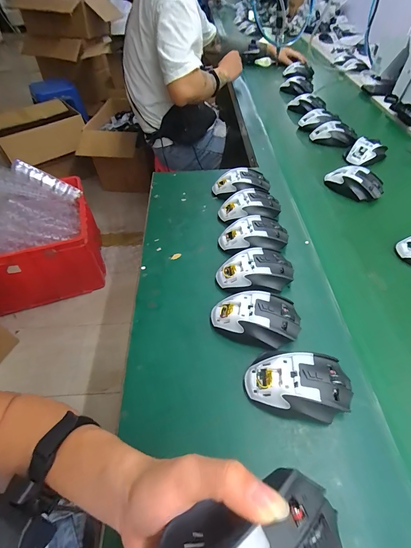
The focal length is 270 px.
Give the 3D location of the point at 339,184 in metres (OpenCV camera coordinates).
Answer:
(0.286, -0.192, 0.584)

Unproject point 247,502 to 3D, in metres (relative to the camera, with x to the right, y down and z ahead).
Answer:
(0.023, 0.122, 0.148)

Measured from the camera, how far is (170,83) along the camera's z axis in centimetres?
82.3

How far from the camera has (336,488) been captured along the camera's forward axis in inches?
10.71

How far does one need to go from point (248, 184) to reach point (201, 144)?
60.2cm

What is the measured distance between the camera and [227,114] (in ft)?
4.294

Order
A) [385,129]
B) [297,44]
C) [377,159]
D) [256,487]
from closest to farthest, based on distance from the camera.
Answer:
[256,487], [377,159], [385,129], [297,44]

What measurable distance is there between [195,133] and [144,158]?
688 mm

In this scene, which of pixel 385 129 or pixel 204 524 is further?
pixel 385 129

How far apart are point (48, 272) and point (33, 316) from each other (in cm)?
25.2

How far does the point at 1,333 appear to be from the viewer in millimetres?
1160

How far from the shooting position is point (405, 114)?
817 mm

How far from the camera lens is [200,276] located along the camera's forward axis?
451 mm

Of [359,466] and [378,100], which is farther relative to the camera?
[378,100]

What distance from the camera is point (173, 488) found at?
166 mm

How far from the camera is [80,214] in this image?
1273 millimetres

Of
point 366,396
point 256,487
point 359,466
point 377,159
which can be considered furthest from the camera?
point 377,159

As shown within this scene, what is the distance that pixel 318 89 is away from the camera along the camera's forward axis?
1043 millimetres

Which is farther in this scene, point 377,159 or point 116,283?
point 116,283

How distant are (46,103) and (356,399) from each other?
2.557 metres

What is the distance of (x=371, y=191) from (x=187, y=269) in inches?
16.46

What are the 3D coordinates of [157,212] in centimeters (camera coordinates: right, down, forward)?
(-9.8, -12.6, 55.8)

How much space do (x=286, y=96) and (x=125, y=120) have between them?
1.226m
